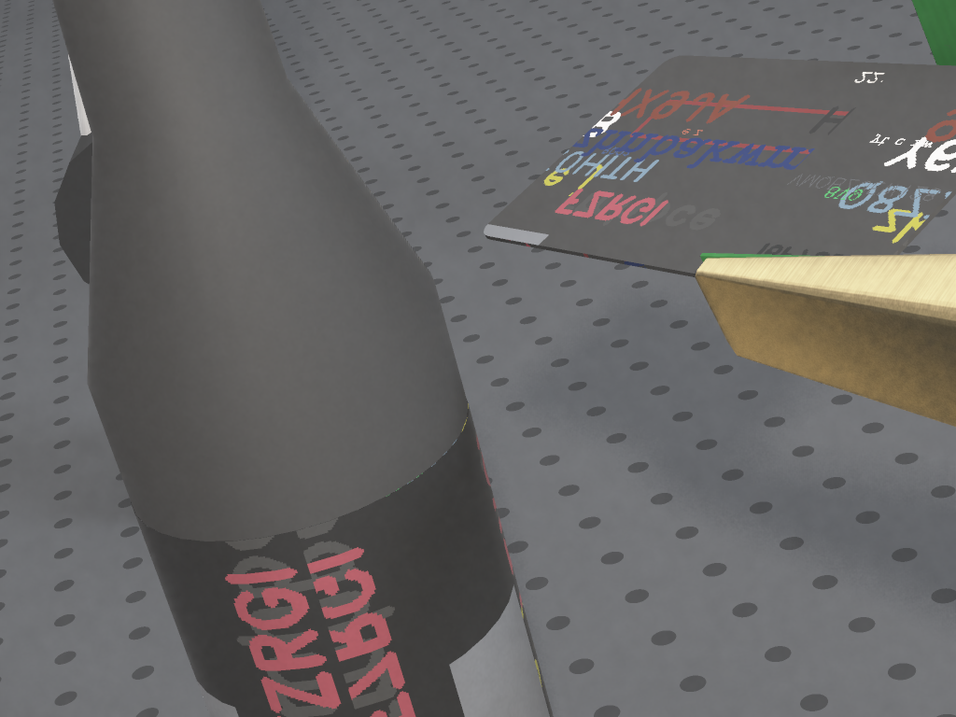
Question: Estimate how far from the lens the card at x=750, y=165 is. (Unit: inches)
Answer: 11.0 inches from the camera.

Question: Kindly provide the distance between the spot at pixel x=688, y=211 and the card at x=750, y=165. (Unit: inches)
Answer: About 0.5 inches apart.

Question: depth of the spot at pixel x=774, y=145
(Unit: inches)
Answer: Looks like 11.0 inches.

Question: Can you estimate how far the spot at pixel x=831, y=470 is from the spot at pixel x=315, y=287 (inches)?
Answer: I get 9.7 inches.

